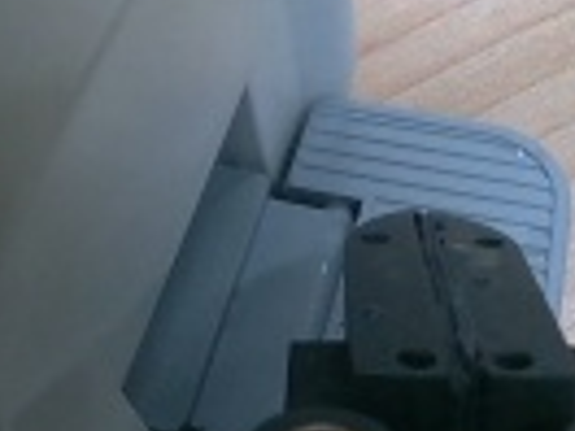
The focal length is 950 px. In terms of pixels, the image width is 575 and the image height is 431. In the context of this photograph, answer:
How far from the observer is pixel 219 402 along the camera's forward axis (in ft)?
0.329

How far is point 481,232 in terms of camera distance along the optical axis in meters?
0.097

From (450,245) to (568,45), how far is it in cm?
7.4

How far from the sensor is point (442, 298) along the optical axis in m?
0.087

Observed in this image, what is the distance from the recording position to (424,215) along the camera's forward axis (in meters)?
0.102

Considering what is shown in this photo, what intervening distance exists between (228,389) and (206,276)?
0.015 meters

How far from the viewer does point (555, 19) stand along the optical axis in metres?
0.158

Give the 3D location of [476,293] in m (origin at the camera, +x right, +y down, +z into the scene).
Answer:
(0.018, 0.007, 0.087)

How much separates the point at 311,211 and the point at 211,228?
0.013m

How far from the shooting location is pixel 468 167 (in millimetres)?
126

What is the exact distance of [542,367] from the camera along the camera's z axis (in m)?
0.075

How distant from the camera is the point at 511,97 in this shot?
151mm

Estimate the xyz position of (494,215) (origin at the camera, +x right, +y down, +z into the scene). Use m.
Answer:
(0.027, 0.000, 0.120)

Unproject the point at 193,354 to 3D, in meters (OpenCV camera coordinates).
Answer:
(-0.010, 0.015, 0.103)

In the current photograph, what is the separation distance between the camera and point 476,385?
7.5 centimetres
